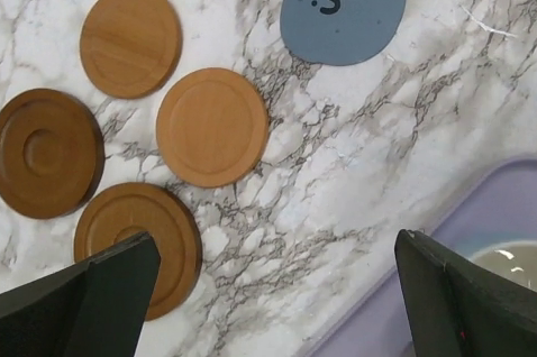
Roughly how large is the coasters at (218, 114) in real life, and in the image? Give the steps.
Physical size: about 9.0 cm
Edge pixels: (185, 181), (239, 74)
Size in the image = sqrt((239 - 185)^2 + (181 - 74)^2) = 120 px
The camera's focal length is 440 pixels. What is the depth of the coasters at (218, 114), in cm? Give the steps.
Depth = focal length * physical size / size in the image = 440 * 9.0 / 120 = 33.0 cm
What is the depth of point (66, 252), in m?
0.371
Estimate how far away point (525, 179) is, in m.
0.281
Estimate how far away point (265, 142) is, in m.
0.323
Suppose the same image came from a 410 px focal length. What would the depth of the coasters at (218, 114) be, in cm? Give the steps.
Depth = focal length * physical size / size in the image = 410 * 9.0 / 120 = 30.8 cm
